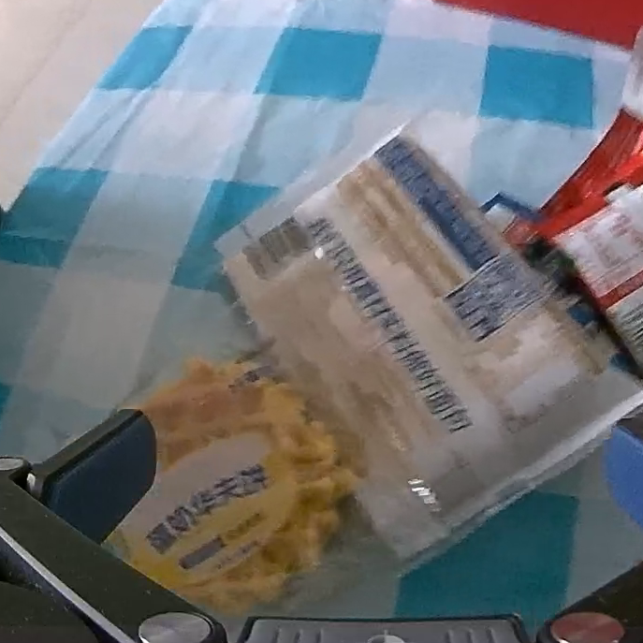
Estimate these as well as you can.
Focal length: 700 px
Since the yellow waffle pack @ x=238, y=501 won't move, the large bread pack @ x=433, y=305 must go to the left in the image to meet it.
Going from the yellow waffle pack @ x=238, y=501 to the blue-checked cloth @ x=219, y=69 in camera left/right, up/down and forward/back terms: 4.4 cm to the left, 17.0 cm up and 15.6 cm forward.
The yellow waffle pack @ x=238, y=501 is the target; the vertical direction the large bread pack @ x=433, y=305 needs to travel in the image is down.
